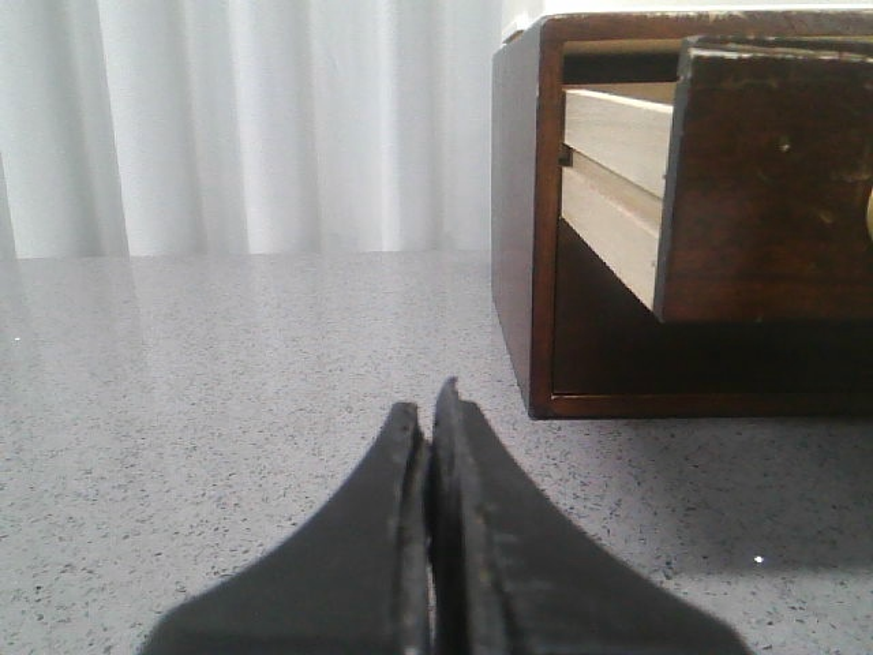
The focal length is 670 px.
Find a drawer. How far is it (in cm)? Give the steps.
Pixel: (716, 184)
Endpoints: (716, 37), (716, 321)
Size in the image = 321 - 37 = 284 px
True size ~ 7.9 cm
Depth = focal length * true size / size in the image = 670 * 7.9 / 284 = 18.6 cm
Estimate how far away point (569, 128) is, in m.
0.32
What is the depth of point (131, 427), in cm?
37.8
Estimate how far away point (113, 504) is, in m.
0.31
